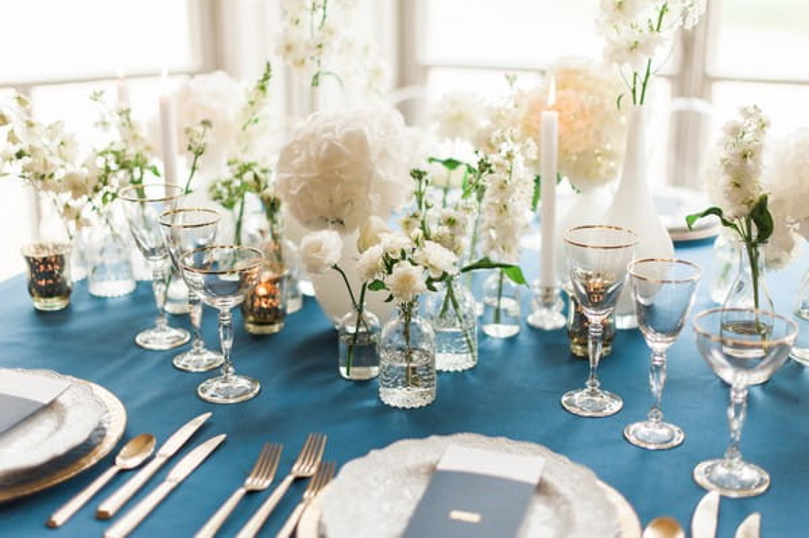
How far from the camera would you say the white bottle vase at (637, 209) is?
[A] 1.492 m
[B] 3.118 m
A
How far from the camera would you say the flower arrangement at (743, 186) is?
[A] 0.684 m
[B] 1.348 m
B
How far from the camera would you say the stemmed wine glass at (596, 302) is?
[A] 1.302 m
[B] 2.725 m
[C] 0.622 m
A
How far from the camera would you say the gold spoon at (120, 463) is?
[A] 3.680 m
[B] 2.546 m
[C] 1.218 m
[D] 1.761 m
C
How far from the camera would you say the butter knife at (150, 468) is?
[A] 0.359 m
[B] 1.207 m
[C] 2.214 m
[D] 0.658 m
B
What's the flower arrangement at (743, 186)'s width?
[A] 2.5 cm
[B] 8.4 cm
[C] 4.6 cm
B
